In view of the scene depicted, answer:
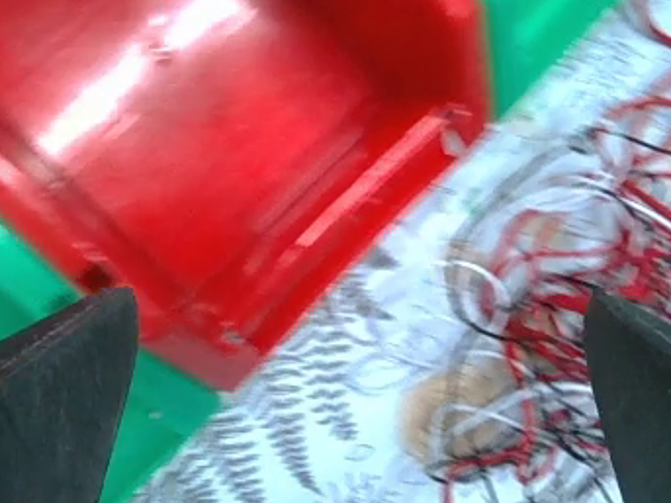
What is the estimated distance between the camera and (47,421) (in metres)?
0.112

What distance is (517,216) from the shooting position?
0.946ft

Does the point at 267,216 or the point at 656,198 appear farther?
the point at 656,198

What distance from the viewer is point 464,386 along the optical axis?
0.949 feet

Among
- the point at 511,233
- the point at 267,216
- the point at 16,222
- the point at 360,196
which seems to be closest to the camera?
the point at 16,222

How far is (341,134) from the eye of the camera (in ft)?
0.874

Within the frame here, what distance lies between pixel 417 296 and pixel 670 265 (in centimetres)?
10.9

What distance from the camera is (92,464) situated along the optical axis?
0.426ft

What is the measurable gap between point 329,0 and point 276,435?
15.0 centimetres

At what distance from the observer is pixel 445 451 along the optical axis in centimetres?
29.0

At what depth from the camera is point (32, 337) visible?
0.115 m

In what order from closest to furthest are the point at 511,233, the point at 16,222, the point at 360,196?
the point at 16,222 → the point at 360,196 → the point at 511,233

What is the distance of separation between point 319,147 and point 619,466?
16.3 cm

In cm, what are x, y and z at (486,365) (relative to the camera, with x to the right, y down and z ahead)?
(5.7, 4.3, 29.1)

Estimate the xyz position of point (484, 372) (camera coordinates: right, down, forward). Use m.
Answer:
(0.056, 0.046, 0.291)

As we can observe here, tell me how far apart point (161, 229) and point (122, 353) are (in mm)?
115

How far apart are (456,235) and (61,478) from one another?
0.191 meters

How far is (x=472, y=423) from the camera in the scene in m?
0.292

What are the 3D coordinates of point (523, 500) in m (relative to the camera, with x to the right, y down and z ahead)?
(0.073, 0.097, 0.300)

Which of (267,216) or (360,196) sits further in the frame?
(267,216)

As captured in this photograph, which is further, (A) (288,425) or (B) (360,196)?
(A) (288,425)

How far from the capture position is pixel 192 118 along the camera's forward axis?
0.254 metres

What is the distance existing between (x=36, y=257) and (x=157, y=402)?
2.20 inches
